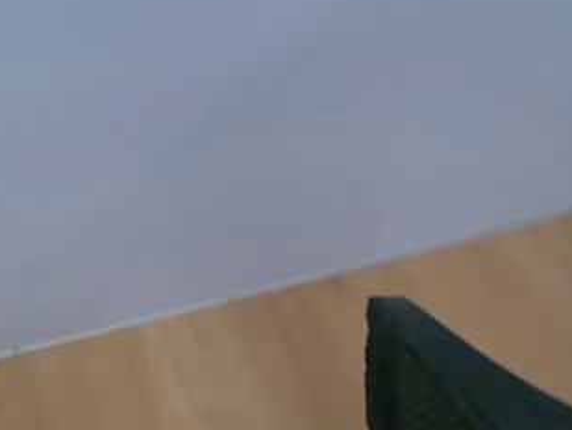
1. Distance, pixel (78, 336) to pixel (287, 82)?
(1) 51 cm
(2) 21 cm
(3) 33 cm
2
2. Distance, pixel (74, 93) to pixel (278, 286)?
(1) 11 cm
(2) 22 cm
2
3. Distance, pixel (87, 149) to pixel (228, 403)?
(1) 18 cm
(2) 10 cm
1
